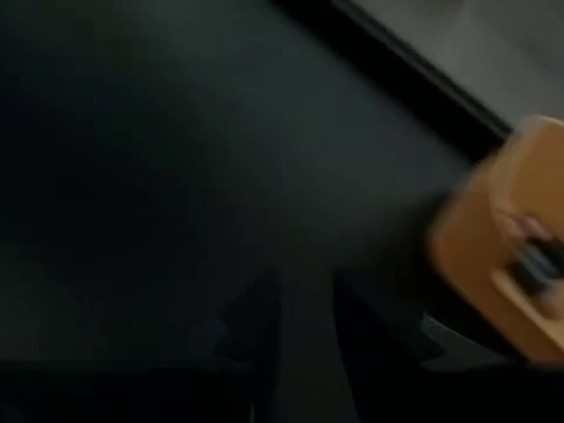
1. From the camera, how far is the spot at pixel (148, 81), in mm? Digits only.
206
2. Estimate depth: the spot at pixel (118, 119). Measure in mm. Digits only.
191
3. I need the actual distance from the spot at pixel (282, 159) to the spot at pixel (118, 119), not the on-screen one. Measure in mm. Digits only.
89
